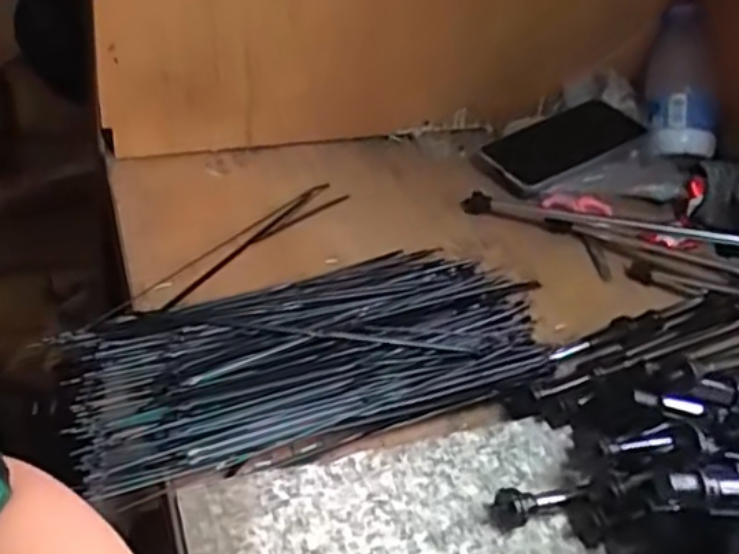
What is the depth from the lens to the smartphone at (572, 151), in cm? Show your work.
Edges: (499, 174), (622, 112)
Actual size across the view ~ 13.3 cm
Size in the image = sqrt((622 - 499)**2 + (174 - 112)**2) = 138 px
Focal length ~ 760 px
Distance = focal length * actual size / size in the image = 760 * 13.3 / 138 = 73.2 cm
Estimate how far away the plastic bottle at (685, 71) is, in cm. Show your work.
Edges: (674, 4), (694, 157)
Actual size across the view ~ 15.2 cm
Size in the image = sqrt((694 - 674)**2 + (157 - 4)**2) = 154 px
Distance = focal length * actual size / size in the image = 760 * 15.2 / 154 = 75.0 cm
